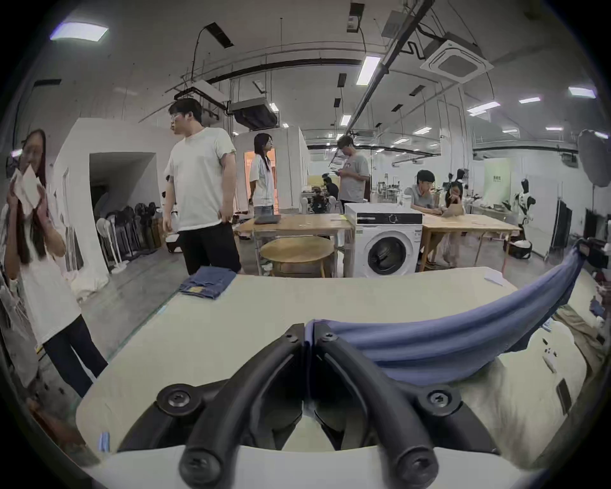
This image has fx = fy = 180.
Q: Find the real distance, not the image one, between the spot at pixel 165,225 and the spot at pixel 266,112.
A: Roughly 474 centimetres
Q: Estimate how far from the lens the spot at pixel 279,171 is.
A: Roughly 581 centimetres
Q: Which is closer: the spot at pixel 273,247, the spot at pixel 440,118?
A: The spot at pixel 273,247
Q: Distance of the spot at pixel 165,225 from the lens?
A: Roughly 103 centimetres
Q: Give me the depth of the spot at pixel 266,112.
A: Roughly 412 centimetres
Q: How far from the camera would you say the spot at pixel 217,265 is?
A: Roughly 113 centimetres
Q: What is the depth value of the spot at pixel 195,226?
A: Roughly 101 centimetres
